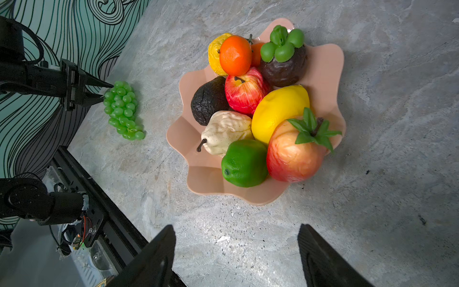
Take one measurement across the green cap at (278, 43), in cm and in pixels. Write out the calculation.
Actual size ≈ 3.6 cm
Opposite edges: (269, 37), (294, 53)
Size in pixels = √((294 − 269)² + (53 − 37)²) = 30 px
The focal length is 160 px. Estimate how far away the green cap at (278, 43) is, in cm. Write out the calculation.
Distance = focal length × actual size / size in pixels = 160 × 3.6 / 30 = 19.2 cm
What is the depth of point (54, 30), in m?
0.476
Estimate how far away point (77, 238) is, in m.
0.345
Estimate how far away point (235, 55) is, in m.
0.194
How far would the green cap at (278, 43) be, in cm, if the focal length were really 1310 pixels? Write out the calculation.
Distance = focal length × actual size / size in pixels = 1310 × 3.6 / 30 = 157.2 cm
